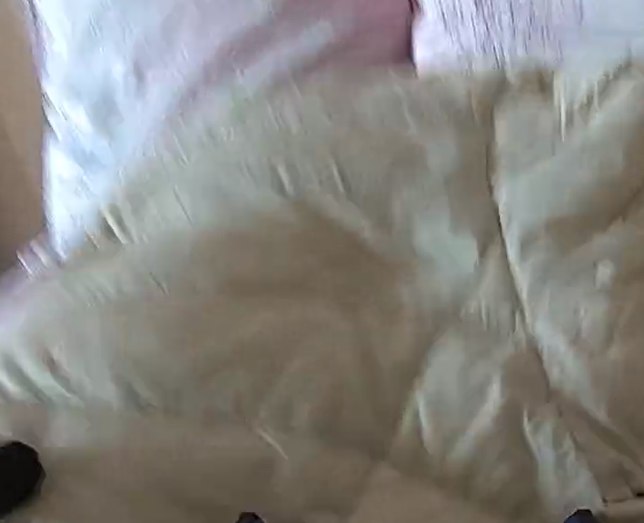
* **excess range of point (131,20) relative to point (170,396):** 301 mm
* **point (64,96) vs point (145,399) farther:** point (64,96)
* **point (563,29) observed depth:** 303 mm
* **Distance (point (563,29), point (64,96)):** 453 mm
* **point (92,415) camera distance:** 141 mm
